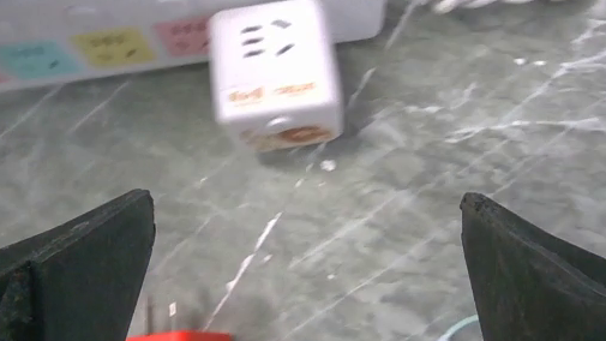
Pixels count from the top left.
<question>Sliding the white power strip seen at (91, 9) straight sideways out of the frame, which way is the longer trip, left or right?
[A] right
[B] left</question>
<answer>[A]</answer>
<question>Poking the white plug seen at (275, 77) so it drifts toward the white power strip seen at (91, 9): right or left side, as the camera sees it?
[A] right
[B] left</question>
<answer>[A]</answer>
